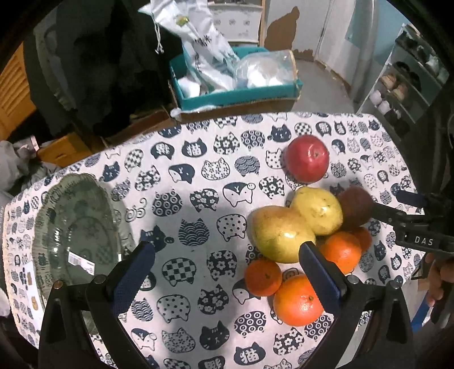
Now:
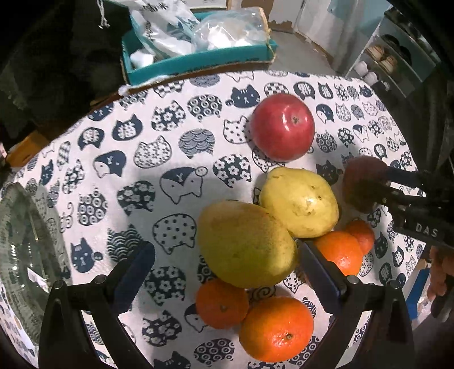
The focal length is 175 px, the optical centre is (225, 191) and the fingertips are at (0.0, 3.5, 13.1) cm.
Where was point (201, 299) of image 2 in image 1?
[248, 273]
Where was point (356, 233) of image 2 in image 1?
[357, 234]
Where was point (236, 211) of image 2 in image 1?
[277, 211]
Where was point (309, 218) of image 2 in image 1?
[322, 219]
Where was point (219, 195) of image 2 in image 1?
[263, 203]
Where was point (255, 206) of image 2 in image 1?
[289, 209]
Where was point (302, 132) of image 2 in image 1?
[320, 163]
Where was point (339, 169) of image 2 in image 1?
[346, 190]
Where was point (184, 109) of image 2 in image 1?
[238, 140]
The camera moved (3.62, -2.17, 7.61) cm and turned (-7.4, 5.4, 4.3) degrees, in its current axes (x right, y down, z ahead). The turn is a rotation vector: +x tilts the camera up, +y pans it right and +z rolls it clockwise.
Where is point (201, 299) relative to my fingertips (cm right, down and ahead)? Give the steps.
In image 1: (248, 273)
Lens distortion: too large to triangulate
Depth ≈ 11.7 cm
Right of the camera ≈ -1.9 cm
Down from the camera ≈ 8.4 cm
From the fingertips = (right, down, depth) − fingertips = (-1.9, 8.4, 11.7) − (0.0, 3.5, 13.1) = (-1.9, 4.9, -1.4) cm
If I closed now, would that point be between the fingertips? no
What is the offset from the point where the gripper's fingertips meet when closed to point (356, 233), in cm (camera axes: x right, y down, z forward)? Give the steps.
In image 1: (357, 234)
Lens distortion: noticeable, but triangulation still works here
With the camera's turn undone = (357, 234) rotated by (7.4, -5.4, -4.3) degrees = (332, 200)
Parallax in y = 200 − 233 = -33 px
Pixels from centre = 200 − 191 = 9 px
Depth = (focal length × move down − pixels from centre × move ahead) ÷ parallax = (175 × (-2.17) − 9 × 7.61) ÷ (-33) = (-379.75 − 68.49) ÷ (-33) = -448.24 ÷ (-33) = 13.6 cm
Right of the camera ≈ 13.1 cm
Down from the camera ≈ 4.2 cm
From the fingertips = (right, down, depth) − fingertips = (13.1, 4.2, 13.6) − (0.0, 3.5, 13.1) = (13.1, 0.7, 0.5) cm
If I closed now, would that point be between the fingertips? no
